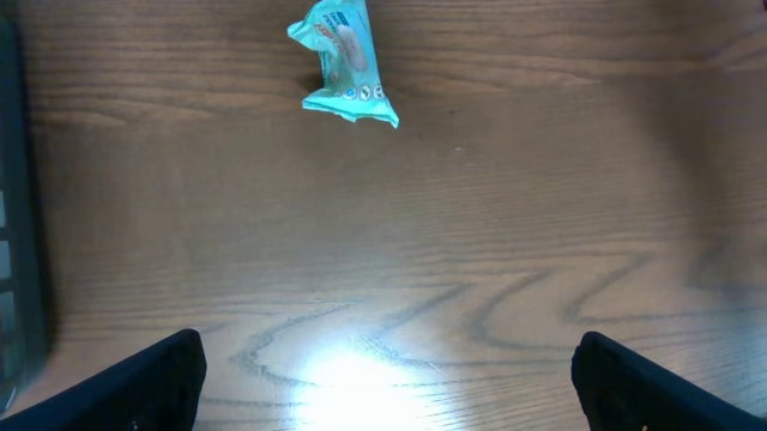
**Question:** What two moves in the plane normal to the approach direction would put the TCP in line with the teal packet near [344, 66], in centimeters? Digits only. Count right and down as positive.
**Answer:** (-3.4, -4.3)

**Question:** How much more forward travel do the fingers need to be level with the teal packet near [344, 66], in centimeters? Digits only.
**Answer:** 26.6

